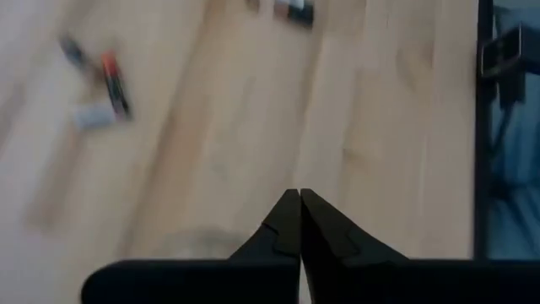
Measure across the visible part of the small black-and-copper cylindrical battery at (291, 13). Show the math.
Actual span ≈ 4.5 cm
Endpoints: (274, 12), (313, 15)
Span in the image = √((313 − 274)² + (15 − 12)²) = 39 px
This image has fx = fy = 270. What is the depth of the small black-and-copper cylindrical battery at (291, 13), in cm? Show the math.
Depth = focal length × actual span ÷ span in the image = 270 × 4.5 ÷ 39 = 31.2 cm
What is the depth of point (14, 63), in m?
0.27
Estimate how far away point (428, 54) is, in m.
0.33
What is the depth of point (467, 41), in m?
0.34
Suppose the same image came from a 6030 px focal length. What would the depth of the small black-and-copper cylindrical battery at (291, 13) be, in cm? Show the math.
Depth = focal length × actual span ÷ span in the image = 6030 × 4.5 ÷ 39 = 695.8 cm
